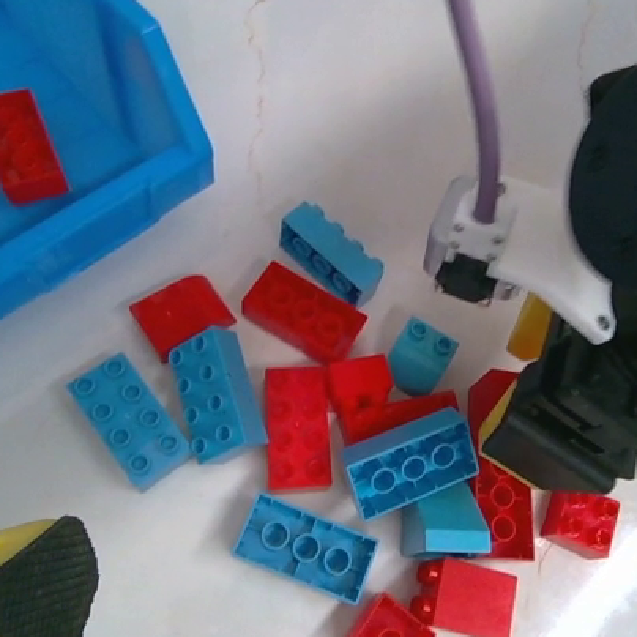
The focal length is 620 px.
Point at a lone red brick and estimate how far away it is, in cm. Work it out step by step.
Location: (19, 144)
Opposite edges: (0, 93), (39, 200)
Size in pixels = √((39 - 0)² + (200 - 93)²) = 114 px
Actual size ≈ 6.6 cm
Distance = focal length · actual size / size in pixels = 620 · 6.6 / 114 = 35.9 cm
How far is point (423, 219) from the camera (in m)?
0.41
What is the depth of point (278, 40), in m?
0.45
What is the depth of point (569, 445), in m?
0.26
